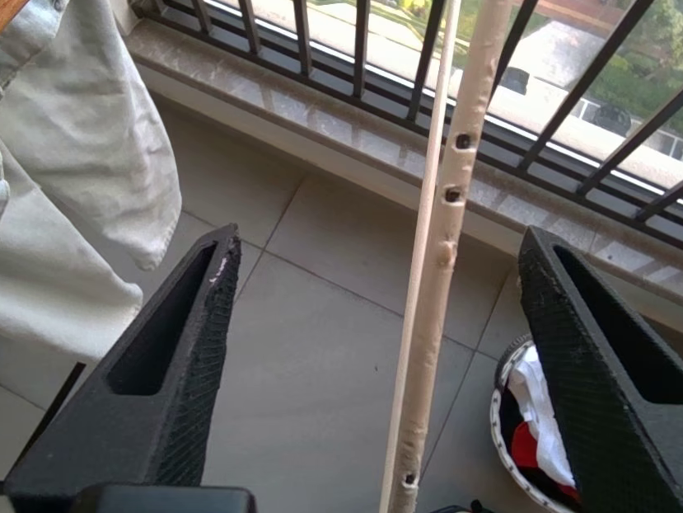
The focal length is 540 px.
(1) Is the spot at (355, 341) less than 70 cm from the camera? (yes/no)
Solution: no
(2) How big is the depth gap between the spot at (450, 364) and the spot at (61, 329)?
Solution: about 69 cm
(3) Is the camera more than 30 cm away from the spot at (95, 53)? (yes/no)
Solution: yes
(4) Please tell me the depth of the spot at (479, 459) as seen from the camera.
Solution: about 131 cm
(5) Tell me how far it is between the spot at (479, 459) and the spot at (355, 341).
Solution: about 42 cm
(6) In this photo, does the spot at (317, 294) lie less than 200 cm from the point the shot was taken from? (yes/no)
Solution: yes
(7) camera to the spot at (303, 444) distance pls
Solution: about 133 cm
